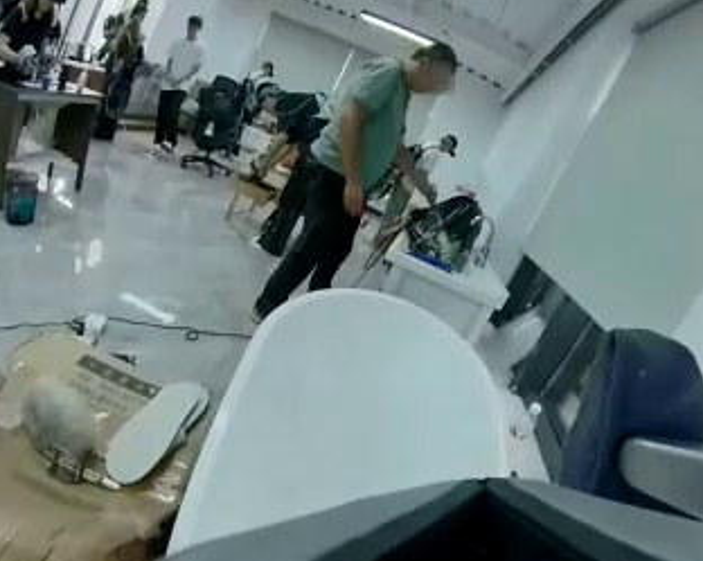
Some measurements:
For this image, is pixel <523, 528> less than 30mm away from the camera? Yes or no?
No.

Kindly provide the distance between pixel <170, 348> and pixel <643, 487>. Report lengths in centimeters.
189.7cm.

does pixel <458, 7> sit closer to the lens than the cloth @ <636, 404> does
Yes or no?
No.

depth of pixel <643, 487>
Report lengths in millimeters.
94mm.

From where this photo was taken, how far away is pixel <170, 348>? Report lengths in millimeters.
1686mm.

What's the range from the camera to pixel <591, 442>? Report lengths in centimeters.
12.2cm.

